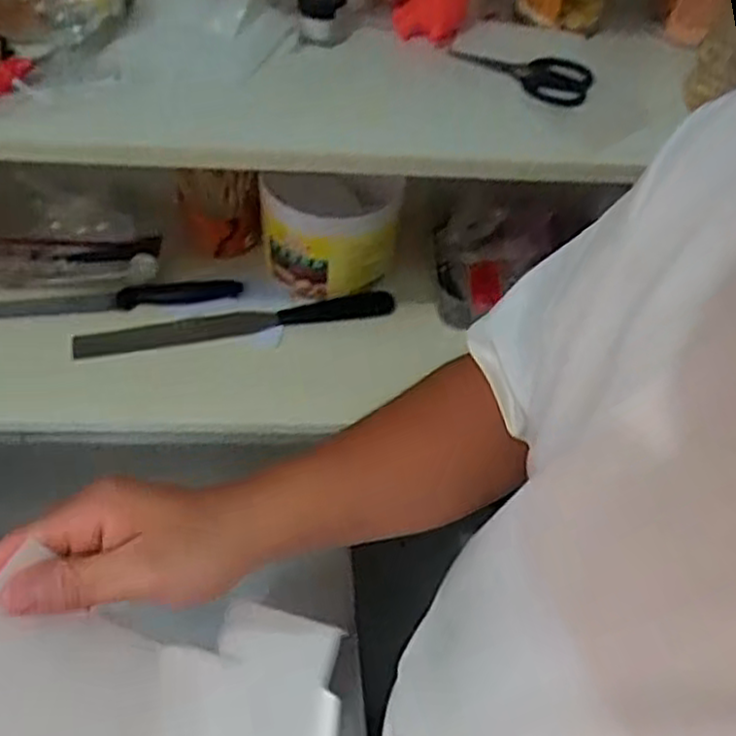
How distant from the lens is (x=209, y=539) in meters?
0.324

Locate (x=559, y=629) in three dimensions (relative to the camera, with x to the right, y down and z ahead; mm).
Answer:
(76, 103, 289)

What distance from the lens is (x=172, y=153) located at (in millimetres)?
499

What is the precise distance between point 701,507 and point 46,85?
503 millimetres

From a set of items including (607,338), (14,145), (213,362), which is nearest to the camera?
(607,338)

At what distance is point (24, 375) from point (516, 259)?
50.9 centimetres

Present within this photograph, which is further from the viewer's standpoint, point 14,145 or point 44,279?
point 44,279

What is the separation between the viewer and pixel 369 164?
1.681ft

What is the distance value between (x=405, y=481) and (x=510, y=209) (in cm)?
48.5

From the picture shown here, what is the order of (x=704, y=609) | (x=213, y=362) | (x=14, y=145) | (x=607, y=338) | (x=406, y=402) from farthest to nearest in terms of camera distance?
(x=213, y=362)
(x=14, y=145)
(x=406, y=402)
(x=607, y=338)
(x=704, y=609)

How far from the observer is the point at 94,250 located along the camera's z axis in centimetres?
78.2

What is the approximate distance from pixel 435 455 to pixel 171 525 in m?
0.149

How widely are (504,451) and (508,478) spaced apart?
1.9cm

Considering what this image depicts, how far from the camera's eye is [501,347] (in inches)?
16.21

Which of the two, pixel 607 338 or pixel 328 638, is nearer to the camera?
pixel 607 338

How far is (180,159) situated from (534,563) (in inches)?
14.23

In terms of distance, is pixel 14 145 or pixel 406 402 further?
pixel 14 145

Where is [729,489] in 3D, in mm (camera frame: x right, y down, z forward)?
(109, 37, 220)

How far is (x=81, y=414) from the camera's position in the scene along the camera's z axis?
0.686m

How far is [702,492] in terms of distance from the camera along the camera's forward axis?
0.229 metres

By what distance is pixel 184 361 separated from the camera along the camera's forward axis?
731 millimetres

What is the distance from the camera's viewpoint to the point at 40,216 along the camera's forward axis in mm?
768

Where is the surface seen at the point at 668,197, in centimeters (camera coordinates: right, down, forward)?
(11.7, -6.6, 28.4)
